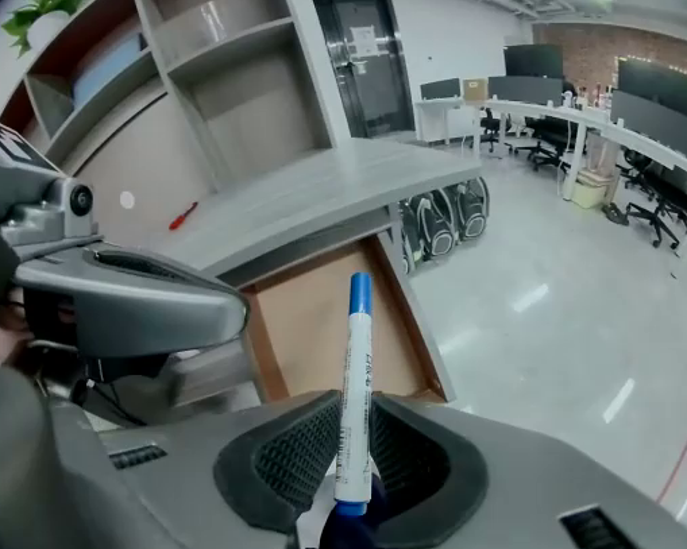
(1) How far would I have to move to get from the open drawer at (330, 327) to the white marker at (355, 387) in a straight line? I need it in m.
Solution: roughly 0.155 meters
(2) I'd like to know which is nearer the camera: the white marker at (355, 387) or point (479, 358).
Solution: the white marker at (355, 387)
(3) What's the range from the camera to the open drawer at (330, 327)? I need it in m.
Solution: roughly 0.256 meters
(4) What's farther from the viewpoint: point (429, 281) or point (356, 405)?
Solution: point (429, 281)
(5) Which has the lower depth value, point (467, 112) or point (410, 221)?
Solution: point (410, 221)
(6) State how much farther from the camera point (439, 274) is than point (181, 391). I need it in m.
Solution: roughly 0.446 meters
